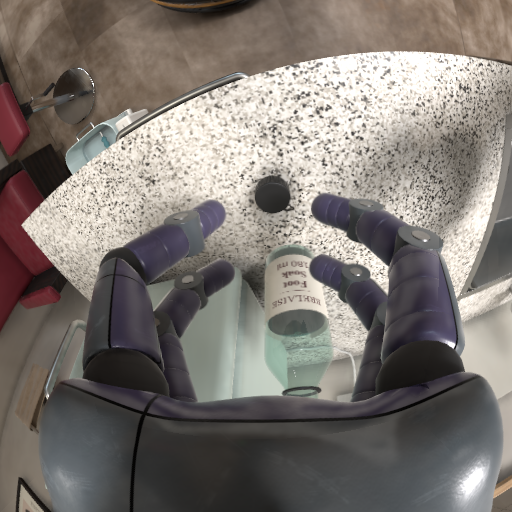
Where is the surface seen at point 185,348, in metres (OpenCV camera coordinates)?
(-0.065, 0.085, 0.196)

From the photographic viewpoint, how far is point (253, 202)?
0.222m

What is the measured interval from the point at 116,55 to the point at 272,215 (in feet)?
3.841

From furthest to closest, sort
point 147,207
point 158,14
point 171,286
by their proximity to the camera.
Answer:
1. point 158,14
2. point 171,286
3. point 147,207

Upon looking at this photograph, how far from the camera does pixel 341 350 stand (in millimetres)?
438

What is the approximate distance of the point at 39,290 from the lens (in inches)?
31.47

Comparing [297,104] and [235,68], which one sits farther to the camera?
[235,68]

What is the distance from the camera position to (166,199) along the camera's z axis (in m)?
0.220

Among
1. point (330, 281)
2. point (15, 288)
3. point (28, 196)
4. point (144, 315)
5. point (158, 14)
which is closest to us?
point (144, 315)

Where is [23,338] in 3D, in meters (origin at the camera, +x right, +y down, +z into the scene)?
(-1.527, 0.542, 0.916)

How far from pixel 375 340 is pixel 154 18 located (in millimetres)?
1247

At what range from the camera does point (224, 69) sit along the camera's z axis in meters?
0.754

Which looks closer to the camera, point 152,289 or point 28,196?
point 152,289

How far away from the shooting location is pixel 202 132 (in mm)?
175

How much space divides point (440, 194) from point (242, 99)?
0.750ft

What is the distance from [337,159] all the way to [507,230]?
594 millimetres

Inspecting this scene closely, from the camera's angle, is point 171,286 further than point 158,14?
No

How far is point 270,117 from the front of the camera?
6.55 inches

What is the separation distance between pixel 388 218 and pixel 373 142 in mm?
124

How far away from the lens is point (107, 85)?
0.744 m

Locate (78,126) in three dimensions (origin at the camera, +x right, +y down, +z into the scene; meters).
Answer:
(-0.954, -0.696, 0.861)

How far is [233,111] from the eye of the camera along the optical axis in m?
0.163

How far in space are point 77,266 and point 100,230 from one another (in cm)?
11.1
